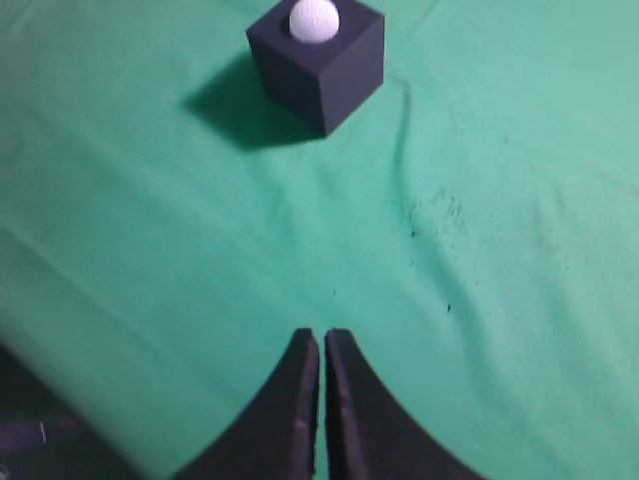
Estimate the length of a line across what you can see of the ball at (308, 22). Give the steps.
Actual size: about 3.9 cm
Edge pixels: (289, 22), (338, 22)
Size in the image = 338 - 289 = 49 px
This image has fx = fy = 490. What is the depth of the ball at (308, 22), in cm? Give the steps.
Depth = focal length * actual size / size in the image = 490 * 3.9 / 49 = 39.0 cm
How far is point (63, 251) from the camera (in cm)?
41.6
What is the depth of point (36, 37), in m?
0.537
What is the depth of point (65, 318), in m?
0.388
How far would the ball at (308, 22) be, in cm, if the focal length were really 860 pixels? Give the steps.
Depth = focal length * actual size / size in the image = 860 * 3.9 / 49 = 68.4 cm
